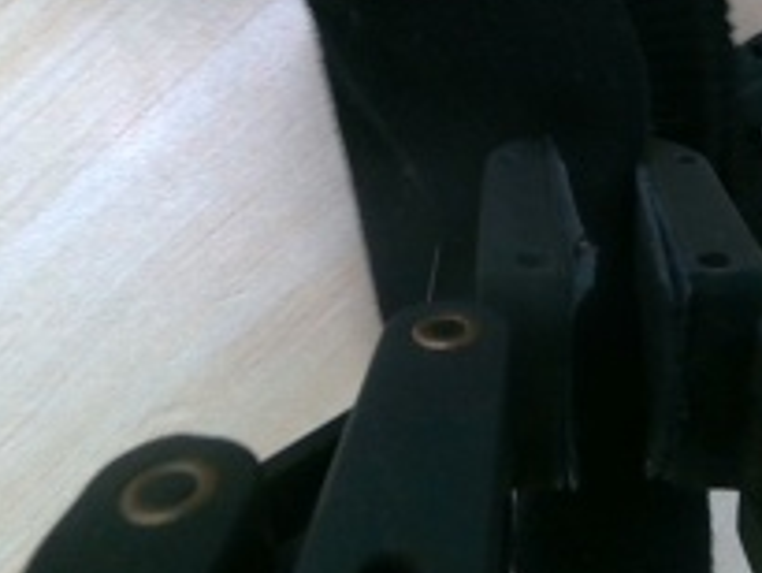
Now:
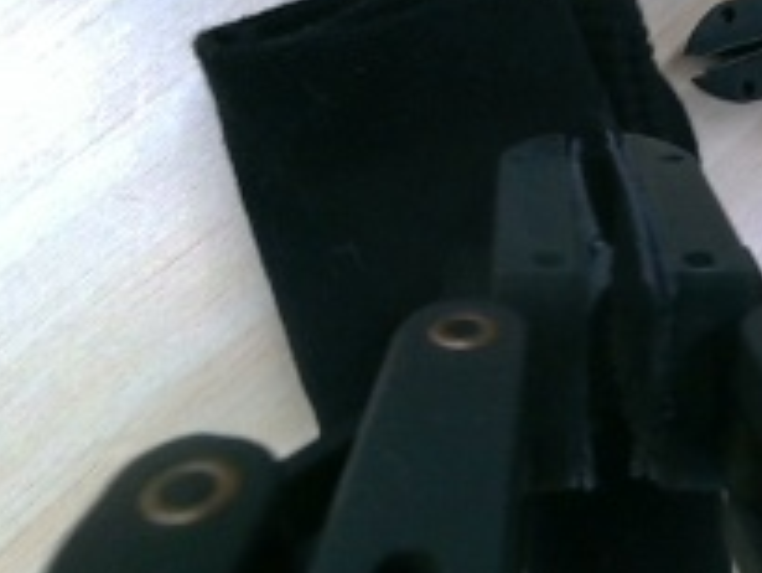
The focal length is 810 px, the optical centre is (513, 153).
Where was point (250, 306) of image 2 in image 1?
[289, 271]
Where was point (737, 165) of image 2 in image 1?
out of view
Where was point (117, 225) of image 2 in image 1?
[158, 201]
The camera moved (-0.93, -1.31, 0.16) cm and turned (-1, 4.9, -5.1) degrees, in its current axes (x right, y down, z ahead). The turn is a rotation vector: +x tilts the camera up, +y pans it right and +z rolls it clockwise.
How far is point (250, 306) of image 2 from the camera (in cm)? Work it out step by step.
Match in image 1: (289, 271)
Lens distortion: small
Without the rotation = (289, 271) rotated by (1, -4.9, 5.1) degrees = (204, 236)
Parallax in y = 236 - 306 = -70 px
Pixels from centre = 236 - 153 = 83 px
Depth = (focal length * move down - pixels from centre * move ahead) / parallax = (810 * (-1.31) - 83 * 0.16) / (-70) = (-1061.1 - 13.28) / (-70) = -1074.38 / (-70) = 15.3 cm
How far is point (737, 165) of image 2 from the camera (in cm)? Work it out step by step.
Match in image 1: out of view, so can't triangulate
Depth: about 18.0 cm
